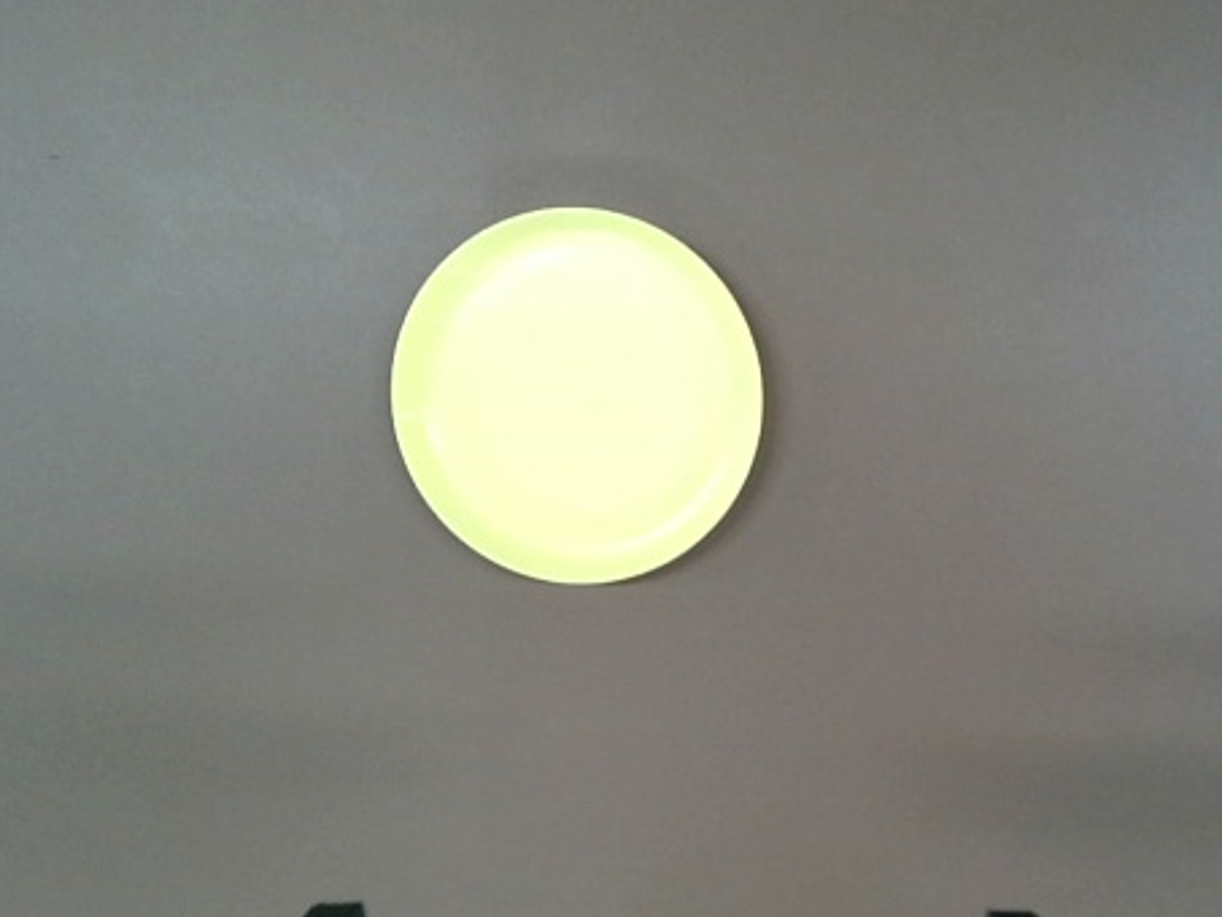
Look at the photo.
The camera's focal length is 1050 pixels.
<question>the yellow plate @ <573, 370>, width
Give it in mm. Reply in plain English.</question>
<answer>Just about 185 millimetres.</answer>
